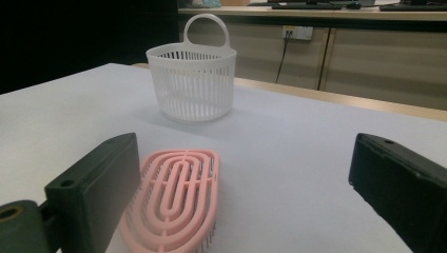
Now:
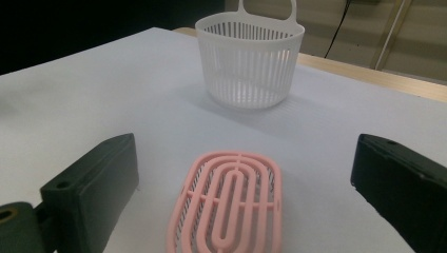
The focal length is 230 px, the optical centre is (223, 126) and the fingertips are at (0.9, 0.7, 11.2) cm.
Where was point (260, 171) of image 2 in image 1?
[204, 159]
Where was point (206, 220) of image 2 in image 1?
[155, 198]
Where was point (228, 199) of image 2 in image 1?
[174, 181]
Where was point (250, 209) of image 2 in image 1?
[193, 185]
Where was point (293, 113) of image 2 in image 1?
[236, 122]
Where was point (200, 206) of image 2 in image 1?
[151, 188]
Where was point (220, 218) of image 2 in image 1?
[167, 195]
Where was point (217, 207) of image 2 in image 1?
[165, 187]
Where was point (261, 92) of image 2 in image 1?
[207, 106]
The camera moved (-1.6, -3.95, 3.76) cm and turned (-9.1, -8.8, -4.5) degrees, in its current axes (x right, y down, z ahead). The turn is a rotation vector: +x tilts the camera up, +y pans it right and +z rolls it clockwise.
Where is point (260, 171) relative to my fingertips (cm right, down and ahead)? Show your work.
In image 1: (204, 159)
Lens distortion: small
Corrected for the turn = (204, 159) rotated by (9.1, 8.8, 4.5) degrees = (238, 122)
Parallax in y = 122 - 171 = -49 px
Pixels from centre = 122 - 126 = -4 px
Depth = (focal length * move down - pixels from centre * move ahead) / parallax = (230 * (-3.95) - (-4) * 3.76) / (-49) = (-908.5 - (-15.04)) / (-49) = -893.46 / (-49) = 18.2 cm
Right of the camera = (x - centre x) * depth / focal length = (260 - 223) * 18.2 / 230 = 2.9 cm
Down from the camera = (y - centre y) * depth / focal length = (171 - 126) * 18.2 / 230 = 3.6 cm
From the fingertips = (right, down, depth) - fingertips = (2.9, 3.6, 18.2) - (0.9, 0.7, 11.2) = (2.0, 2.9, 7.0) cm
Would the fingertips close on that exact spot? no
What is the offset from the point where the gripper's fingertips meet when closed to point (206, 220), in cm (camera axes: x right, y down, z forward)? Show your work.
In image 1: (155, 198)
Lens distortion: small
Corrected for the turn = (155, 198) rotated by (9.1, 8.8, 4.5) degrees = (190, 154)
Parallax in y = 154 - 220 = -66 px
Pixels from centre = 154 - 126 = 28 px
Depth = (focal length * move down - pixels from centre * move ahead) / parallax = (230 * (-3.95) - 28 * 3.76) / (-66) = (-908.5 - 105.28) / (-66) = -1013.78 / (-66) = 15.4 cm
Right of the camera = (x - centre x) * depth / focal length = (206 - 223) * 15.4 / 230 = -1.1 cm
Down from the camera = (y - centre y) * depth / focal length = (220 - 126) * 15.4 / 230 = 6.3 cm
From the fingertips = (right, down, depth) - fingertips = (-1.1, 6.3, 15.4) - (0.9, 0.7, 11.2) = (-2.0, 5.6, 4.2) cm
Would the fingertips close on that exact spot? no
